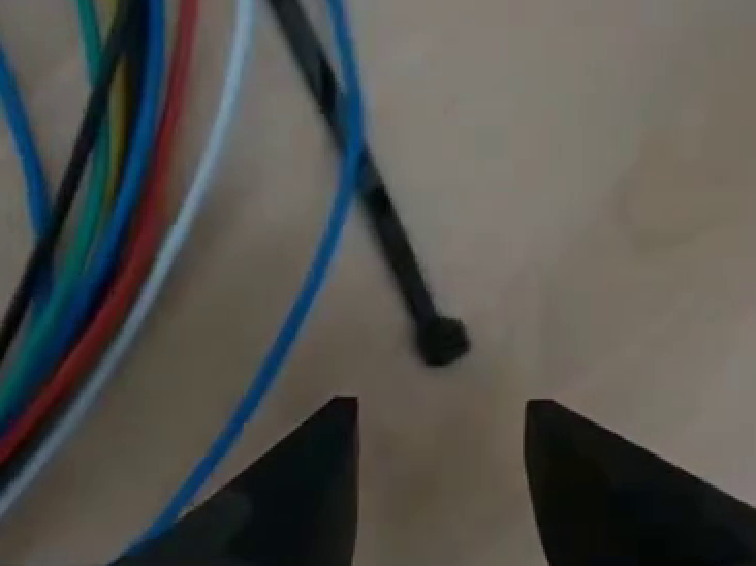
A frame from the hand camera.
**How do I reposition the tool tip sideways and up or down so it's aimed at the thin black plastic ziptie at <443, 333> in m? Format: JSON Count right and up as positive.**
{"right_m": 0.001, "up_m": 0.010}

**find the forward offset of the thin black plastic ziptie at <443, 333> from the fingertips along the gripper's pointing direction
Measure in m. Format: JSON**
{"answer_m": 0.013}

